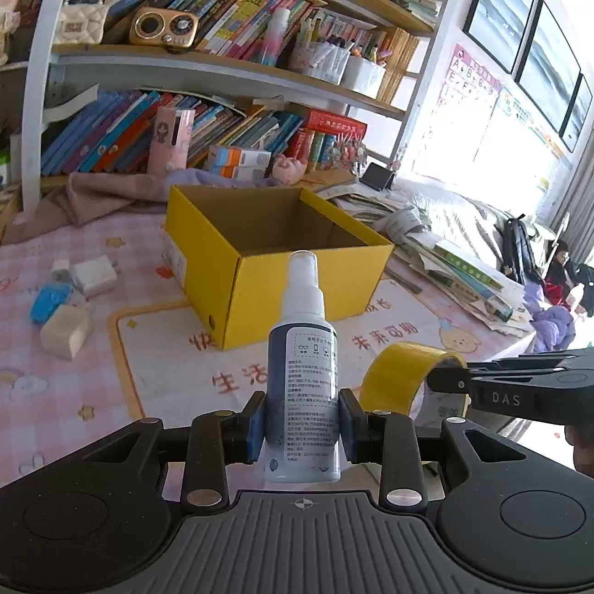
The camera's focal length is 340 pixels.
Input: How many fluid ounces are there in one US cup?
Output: Eight fluid ounces.
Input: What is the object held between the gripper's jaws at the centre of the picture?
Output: It is a spray bottle with a white top.
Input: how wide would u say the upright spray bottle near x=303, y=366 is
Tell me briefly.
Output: About 2.8cm.
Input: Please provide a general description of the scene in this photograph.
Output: A black gripper is holding a small bottle above a desk with a pink checked covering. An open box, a roll of tape and stacks of papers are also on or near the desk. Shelves filled with books stand behind it, and pictures hang on the wall to the right.
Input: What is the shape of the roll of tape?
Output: The roll of tape is ring-shaped.
